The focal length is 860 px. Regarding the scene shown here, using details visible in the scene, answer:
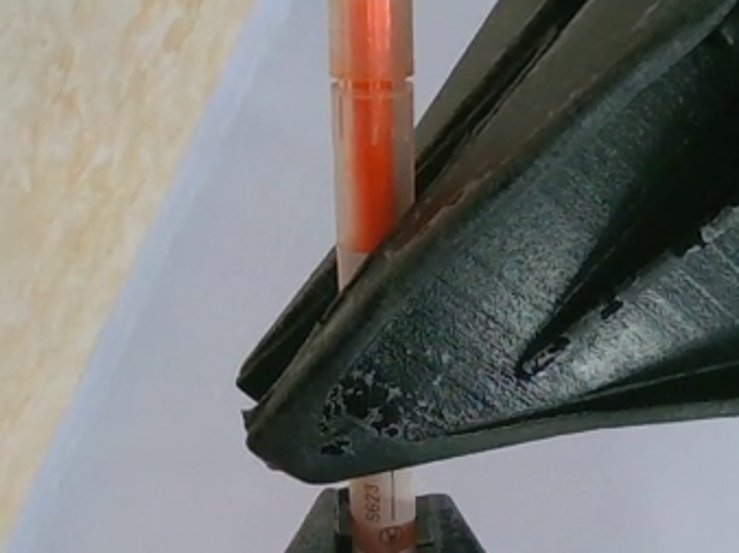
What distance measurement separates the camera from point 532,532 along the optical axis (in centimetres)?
61.5

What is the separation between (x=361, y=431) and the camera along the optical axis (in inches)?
4.38

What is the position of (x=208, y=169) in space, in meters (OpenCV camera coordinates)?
(-0.120, -0.079, 0.666)

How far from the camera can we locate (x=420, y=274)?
0.10 m

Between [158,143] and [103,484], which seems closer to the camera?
[158,143]

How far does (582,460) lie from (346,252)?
1.782 feet

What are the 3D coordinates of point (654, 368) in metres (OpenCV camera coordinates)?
(0.038, 0.012, 0.110)

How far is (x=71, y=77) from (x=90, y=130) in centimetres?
4.5

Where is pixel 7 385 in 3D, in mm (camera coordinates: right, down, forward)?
(-228, 70, 547)

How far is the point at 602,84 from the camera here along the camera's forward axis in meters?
0.09

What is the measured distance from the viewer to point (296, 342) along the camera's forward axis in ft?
0.38

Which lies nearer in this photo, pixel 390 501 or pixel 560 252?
pixel 560 252

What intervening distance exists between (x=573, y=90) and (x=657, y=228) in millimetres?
20

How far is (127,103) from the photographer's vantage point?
0.53 meters

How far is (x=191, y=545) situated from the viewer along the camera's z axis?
66.0cm

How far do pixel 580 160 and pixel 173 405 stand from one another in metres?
0.61

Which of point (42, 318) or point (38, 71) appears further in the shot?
point (42, 318)

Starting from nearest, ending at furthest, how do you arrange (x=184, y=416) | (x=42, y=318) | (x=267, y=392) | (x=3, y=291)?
(x=267, y=392) < (x=3, y=291) < (x=42, y=318) < (x=184, y=416)

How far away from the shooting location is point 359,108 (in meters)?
0.10

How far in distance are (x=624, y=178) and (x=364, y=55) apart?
32 millimetres

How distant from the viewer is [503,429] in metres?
0.11

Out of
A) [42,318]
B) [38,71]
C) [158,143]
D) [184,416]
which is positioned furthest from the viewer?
[184,416]

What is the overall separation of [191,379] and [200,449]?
0.179ft
